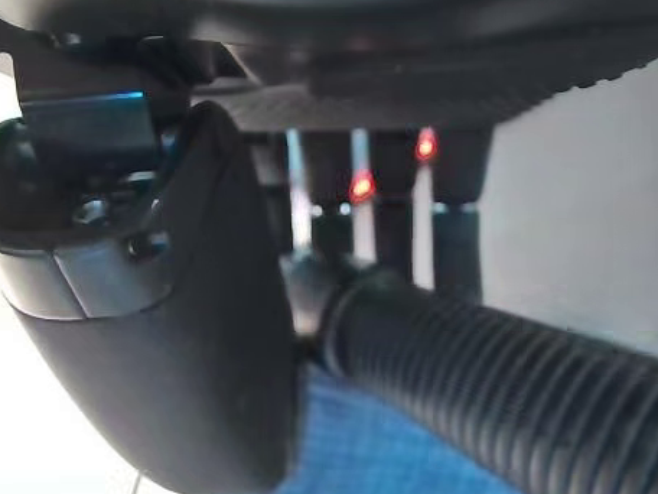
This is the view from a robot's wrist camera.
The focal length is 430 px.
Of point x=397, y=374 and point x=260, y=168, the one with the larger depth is point x=260, y=168.
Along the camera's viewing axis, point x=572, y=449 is 5.3 cm out.
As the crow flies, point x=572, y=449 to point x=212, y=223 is 5.3 cm.
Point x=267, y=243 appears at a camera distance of 6.4 cm.
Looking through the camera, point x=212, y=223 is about 5.2 cm away.
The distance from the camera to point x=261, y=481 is 7.1 cm.
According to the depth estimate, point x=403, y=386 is 7.8 cm from the camera.
